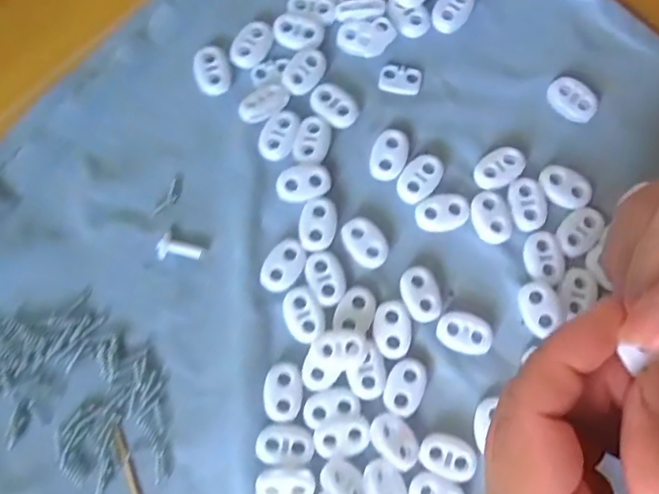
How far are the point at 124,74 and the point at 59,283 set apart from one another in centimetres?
9.6

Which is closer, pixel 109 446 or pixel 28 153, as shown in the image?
pixel 109 446

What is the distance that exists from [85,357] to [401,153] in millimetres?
156

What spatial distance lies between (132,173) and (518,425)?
185 mm

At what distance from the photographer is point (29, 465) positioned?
228mm

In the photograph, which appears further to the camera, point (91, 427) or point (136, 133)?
point (136, 133)

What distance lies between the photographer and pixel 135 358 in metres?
0.235

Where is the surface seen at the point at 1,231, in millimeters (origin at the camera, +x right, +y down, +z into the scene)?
(-138, -6, 242)

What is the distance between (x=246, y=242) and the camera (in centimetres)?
24.3

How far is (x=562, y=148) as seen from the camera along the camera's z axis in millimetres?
249

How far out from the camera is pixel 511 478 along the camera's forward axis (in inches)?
5.91

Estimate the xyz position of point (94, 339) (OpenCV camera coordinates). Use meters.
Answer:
(-0.096, 0.038, 0.237)

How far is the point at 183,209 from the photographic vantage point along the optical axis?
24.7 centimetres

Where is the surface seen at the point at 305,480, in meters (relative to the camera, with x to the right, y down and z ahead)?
(-0.009, 0.089, 0.220)

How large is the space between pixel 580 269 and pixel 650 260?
7.0cm

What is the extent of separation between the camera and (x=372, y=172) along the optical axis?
24.6 cm

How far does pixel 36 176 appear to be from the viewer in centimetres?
24.9

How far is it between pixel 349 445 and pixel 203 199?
11.8 centimetres

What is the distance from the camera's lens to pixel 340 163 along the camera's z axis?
24.8 cm
